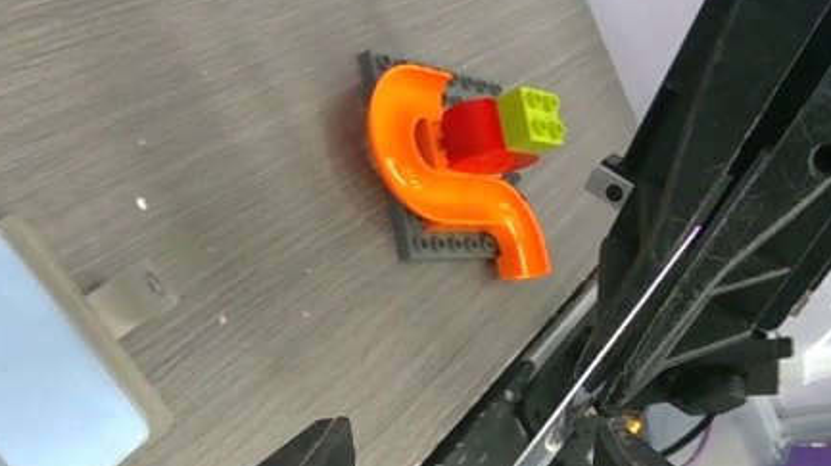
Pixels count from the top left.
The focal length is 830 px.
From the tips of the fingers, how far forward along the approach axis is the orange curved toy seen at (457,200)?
11.7 inches
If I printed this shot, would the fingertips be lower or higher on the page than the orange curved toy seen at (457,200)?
lower
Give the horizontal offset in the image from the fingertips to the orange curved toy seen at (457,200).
left by 0.4 inches
